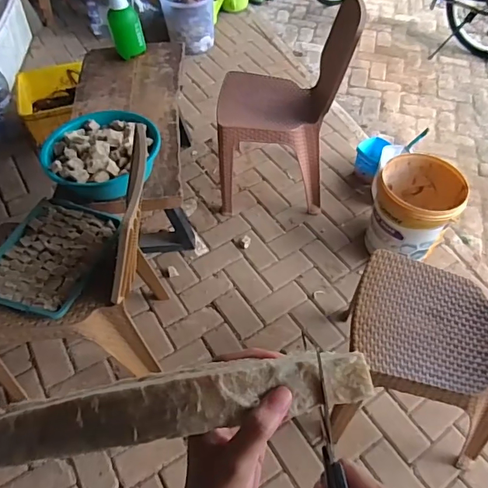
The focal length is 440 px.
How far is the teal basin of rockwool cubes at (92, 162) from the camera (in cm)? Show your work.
Edge pixels: (39, 153), (159, 153)
Real size ~ 38.9 cm
Apparent size = 159 - 39 = 120 px
Depth = focal length * real size / apparent size = 440 * 38.9 / 120 = 142.6 cm
